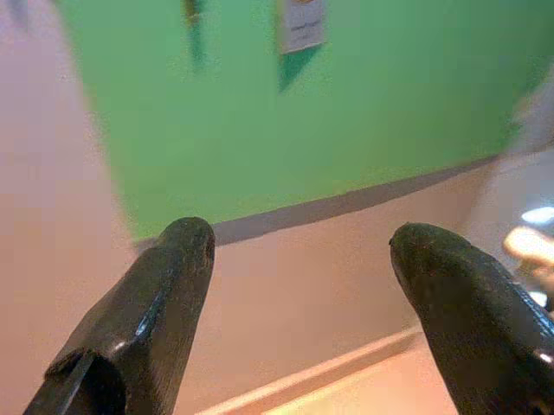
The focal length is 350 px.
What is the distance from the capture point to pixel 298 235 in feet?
1.597

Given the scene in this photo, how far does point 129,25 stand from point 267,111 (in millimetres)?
132

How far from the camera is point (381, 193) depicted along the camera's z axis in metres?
0.507

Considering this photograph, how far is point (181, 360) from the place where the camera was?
0.249 feet

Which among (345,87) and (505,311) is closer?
(505,311)

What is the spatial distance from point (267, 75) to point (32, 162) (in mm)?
208

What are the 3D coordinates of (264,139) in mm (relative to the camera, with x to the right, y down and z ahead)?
(-14, -69, 350)

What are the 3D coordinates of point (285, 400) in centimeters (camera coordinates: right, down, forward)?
(1.5, 44.3, 82.1)

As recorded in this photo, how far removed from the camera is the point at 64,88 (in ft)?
0.866

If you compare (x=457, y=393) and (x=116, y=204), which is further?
(x=116, y=204)

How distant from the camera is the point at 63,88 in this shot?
264 mm

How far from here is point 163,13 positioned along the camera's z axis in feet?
0.825

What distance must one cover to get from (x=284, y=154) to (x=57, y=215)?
22.3 centimetres

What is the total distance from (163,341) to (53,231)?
0.327 m

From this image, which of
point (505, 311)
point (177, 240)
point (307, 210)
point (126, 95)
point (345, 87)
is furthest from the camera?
point (307, 210)

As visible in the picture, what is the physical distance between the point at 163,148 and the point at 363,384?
2.640 feet

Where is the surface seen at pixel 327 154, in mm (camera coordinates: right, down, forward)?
(55, -63, 400)

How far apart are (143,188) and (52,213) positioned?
0.273 feet

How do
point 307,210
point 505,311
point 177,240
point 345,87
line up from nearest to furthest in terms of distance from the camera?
point 505,311, point 177,240, point 345,87, point 307,210

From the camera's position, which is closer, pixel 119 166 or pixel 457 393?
pixel 457 393

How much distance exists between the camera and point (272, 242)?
472 mm

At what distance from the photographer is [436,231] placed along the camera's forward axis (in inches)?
3.59

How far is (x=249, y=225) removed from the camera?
430mm
